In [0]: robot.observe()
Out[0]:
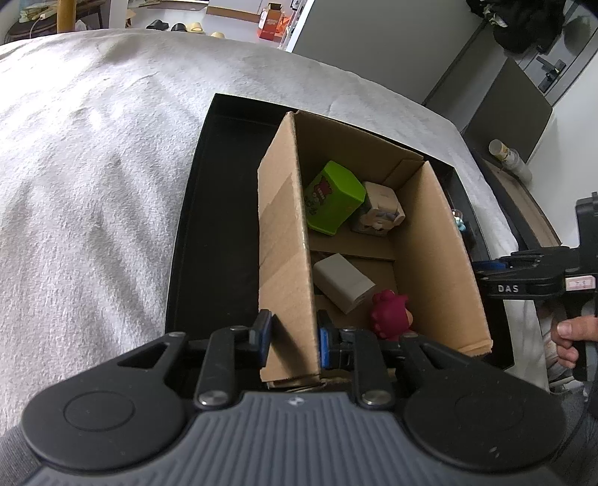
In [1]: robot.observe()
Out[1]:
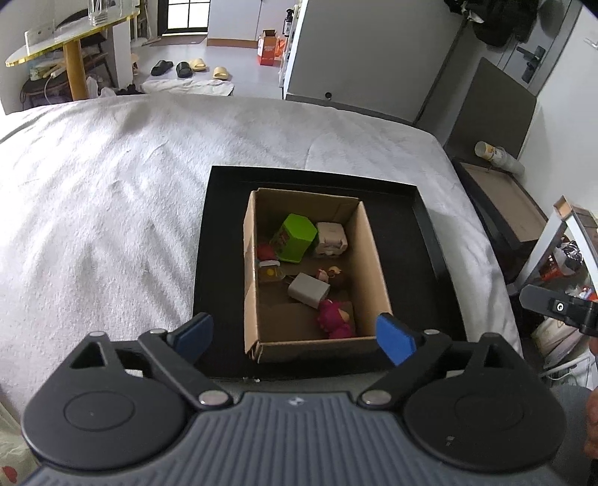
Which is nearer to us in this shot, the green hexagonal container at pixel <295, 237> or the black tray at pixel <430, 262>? The green hexagonal container sits closer.
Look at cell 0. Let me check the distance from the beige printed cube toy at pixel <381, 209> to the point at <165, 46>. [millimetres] Close to 567mm.
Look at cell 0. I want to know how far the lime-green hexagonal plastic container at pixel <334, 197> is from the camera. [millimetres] The camera is 235mm from the lime-green hexagonal plastic container at pixel <334, 197>.
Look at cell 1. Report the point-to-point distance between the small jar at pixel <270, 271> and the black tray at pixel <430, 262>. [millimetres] Somewhere around 309mm.
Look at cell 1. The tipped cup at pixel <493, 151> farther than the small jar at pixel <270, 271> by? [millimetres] Roughly 423mm farther from the camera.
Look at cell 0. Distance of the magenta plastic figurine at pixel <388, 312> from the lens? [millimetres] I'd say 216mm.
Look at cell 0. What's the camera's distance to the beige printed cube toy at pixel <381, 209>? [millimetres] I'd say 264mm.
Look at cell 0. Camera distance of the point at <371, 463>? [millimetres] Its depth is about 38mm.
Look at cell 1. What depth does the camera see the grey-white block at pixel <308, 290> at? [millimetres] 368mm.
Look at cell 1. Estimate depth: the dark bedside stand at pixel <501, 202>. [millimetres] The camera is 712mm from the dark bedside stand at pixel <501, 202>.
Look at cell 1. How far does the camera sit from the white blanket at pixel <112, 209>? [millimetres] 418mm from the camera.
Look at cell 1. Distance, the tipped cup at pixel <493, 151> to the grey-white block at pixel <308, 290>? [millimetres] Roughly 932mm.
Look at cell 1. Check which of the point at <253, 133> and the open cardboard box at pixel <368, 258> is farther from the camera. Probably the point at <253, 133>.
